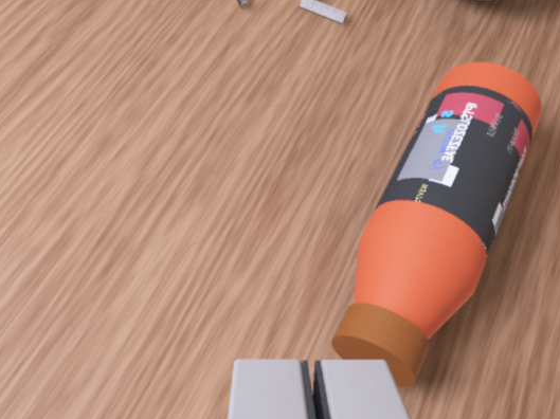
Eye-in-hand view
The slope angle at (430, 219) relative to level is 13°.
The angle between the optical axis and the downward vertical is 29°.
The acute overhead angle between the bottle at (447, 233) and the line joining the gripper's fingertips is 61°.
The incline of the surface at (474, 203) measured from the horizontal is 18°.
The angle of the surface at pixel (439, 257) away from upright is 69°.
